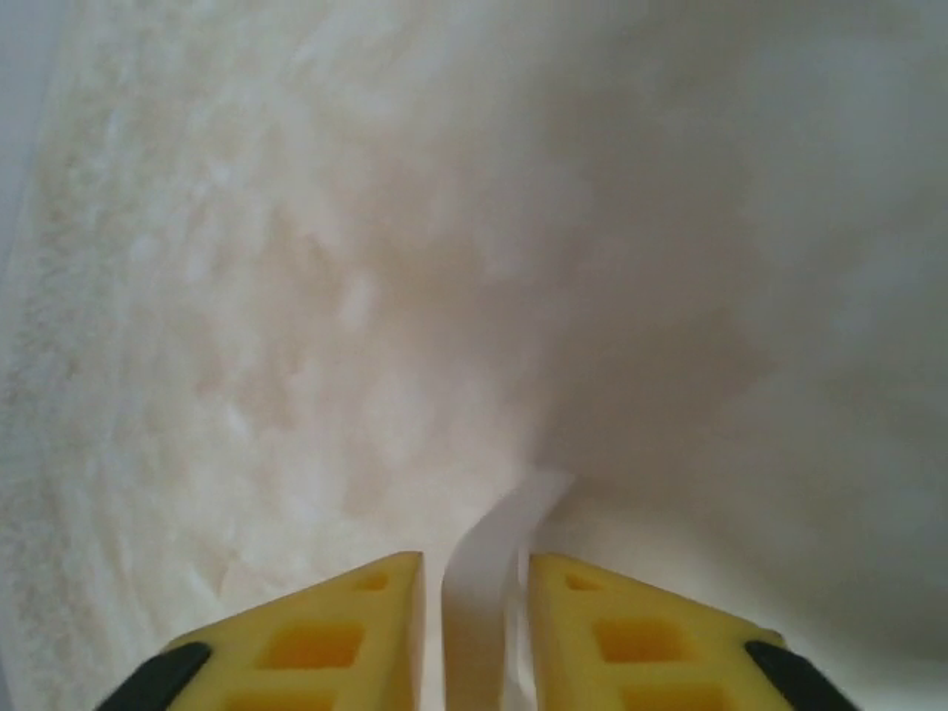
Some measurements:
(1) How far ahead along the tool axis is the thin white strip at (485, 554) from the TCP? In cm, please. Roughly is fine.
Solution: about 2 cm
